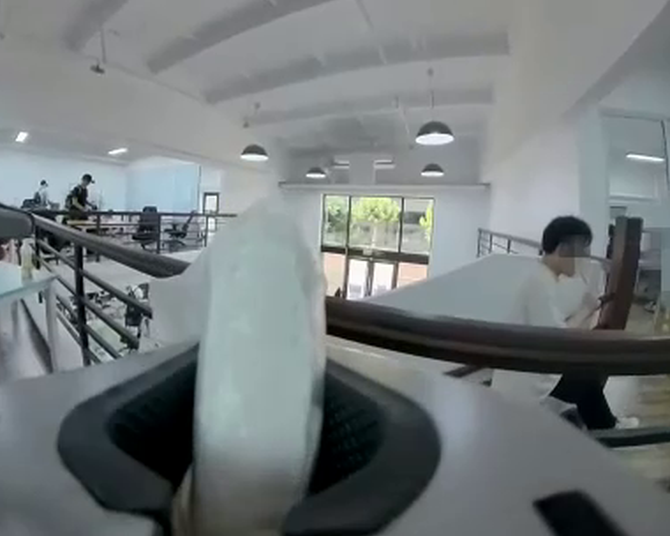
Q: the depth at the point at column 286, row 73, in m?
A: About 3.628 meters.
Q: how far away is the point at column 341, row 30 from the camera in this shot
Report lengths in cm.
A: About 270.4 centimeters.
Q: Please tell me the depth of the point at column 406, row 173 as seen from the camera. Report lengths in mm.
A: About 6232 millimeters.
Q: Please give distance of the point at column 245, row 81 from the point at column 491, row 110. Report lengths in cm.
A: About 470.0 centimeters.
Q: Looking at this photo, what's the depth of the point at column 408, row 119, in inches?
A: About 199.4 inches.
